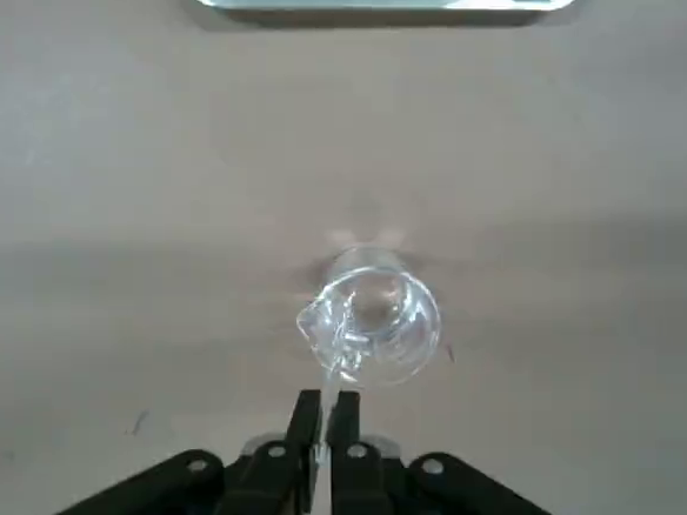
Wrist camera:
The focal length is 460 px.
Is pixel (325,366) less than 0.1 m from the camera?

No.

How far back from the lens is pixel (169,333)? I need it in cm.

Roughly 28.2 cm.

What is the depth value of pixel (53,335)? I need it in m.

Roughly 0.282 m.

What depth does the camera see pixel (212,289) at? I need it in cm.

Roughly 27.7 cm.

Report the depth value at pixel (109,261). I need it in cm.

Roughly 27.4 cm.

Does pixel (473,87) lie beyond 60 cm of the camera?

No.

